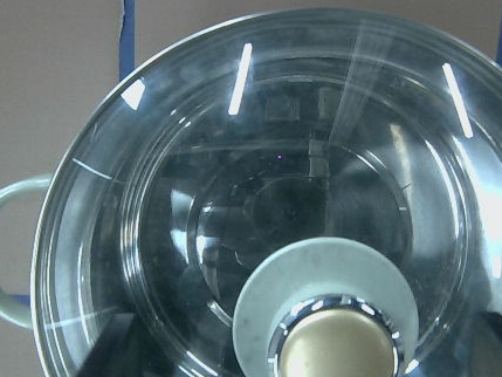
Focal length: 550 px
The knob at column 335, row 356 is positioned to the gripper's right.
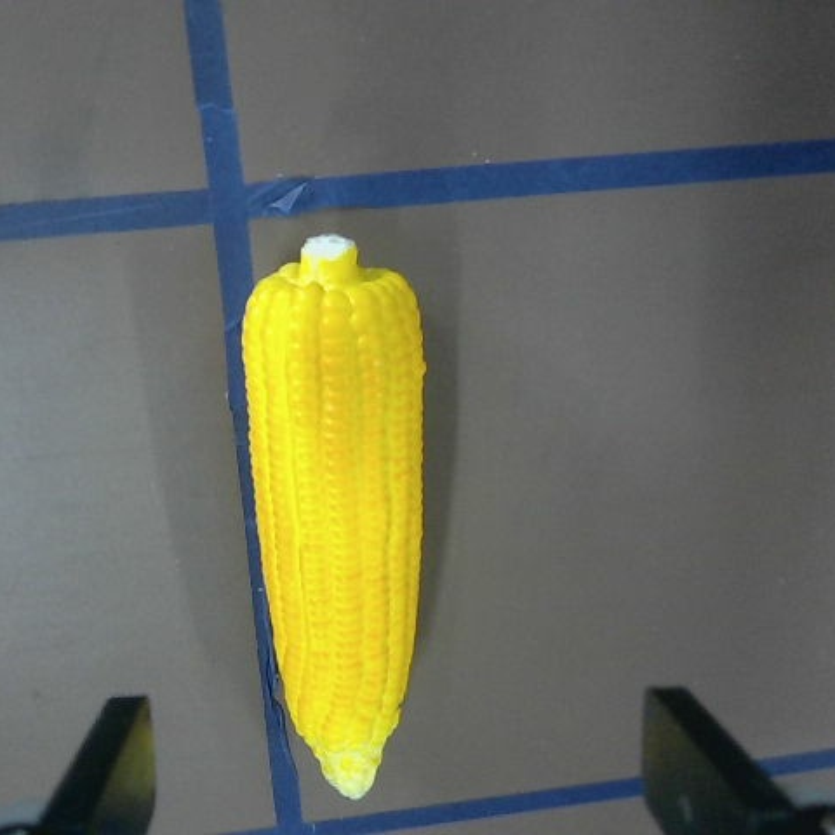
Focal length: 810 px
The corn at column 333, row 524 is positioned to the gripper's left.
